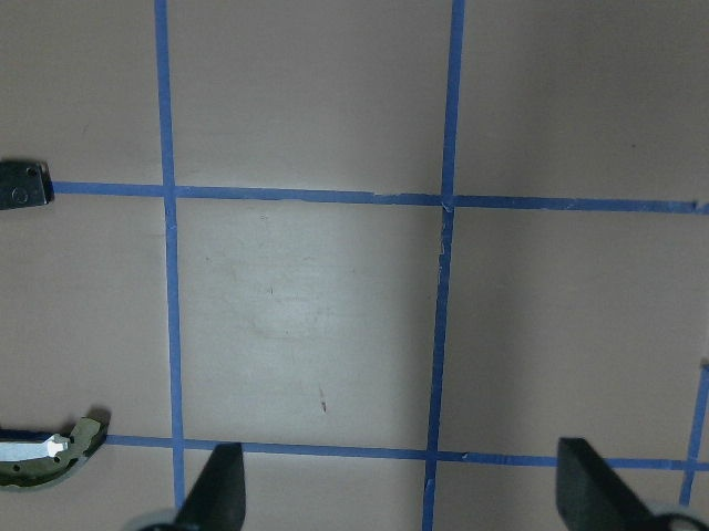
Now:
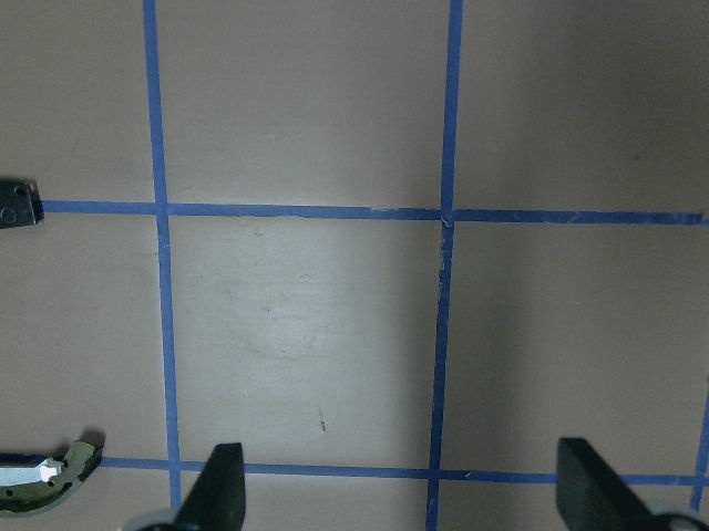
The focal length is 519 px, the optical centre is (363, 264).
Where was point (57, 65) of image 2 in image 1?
[69, 49]
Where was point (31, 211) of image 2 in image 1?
[42, 192]
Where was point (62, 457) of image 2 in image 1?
[69, 433]
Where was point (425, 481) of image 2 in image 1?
[423, 462]
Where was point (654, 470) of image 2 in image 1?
[647, 454]
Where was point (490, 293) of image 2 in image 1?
[488, 278]
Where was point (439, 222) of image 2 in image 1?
[439, 208]
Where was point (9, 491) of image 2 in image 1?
[16, 466]
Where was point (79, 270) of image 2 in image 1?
[88, 250]
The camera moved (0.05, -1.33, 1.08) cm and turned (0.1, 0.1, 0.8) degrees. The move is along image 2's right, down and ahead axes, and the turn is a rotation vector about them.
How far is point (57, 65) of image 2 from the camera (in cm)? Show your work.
Match in image 1: (69, 49)
Lens distortion: small
With the camera's turn undone = (69, 49) rotated by (-0.1, -0.1, -0.8) degrees = (65, 54)
Shift in y = 54 - 65 = -11 px
Pixels from centre = 54 - 264 = -210 px
Depth = (focal length * move down - pixels from centre * move ahead) / shift = (519 * (-1.33) - (-210) * 1.08) / (-11) = (-690.27 - (-226.8)) / (-11) = -463.47 / (-11) = 42.1 cm
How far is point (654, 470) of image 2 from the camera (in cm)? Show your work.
Match in image 1: (647, 454)
Lens distortion: small
With the camera's turn undone = (647, 454) rotated by (-0.1, -0.1, -0.8) degrees = (649, 451)
Shift in y = 451 - 470 = -19 px
Pixels from centre = 451 - 264 = 187 px
Depth = (focal length * move down - pixels from centre * move ahead) / shift = (519 * (-1.33) - 187 * 1.08) / (-19) = (-690.27 - 201.96) / (-19) = -892.23 / (-19) = 47.0 cm
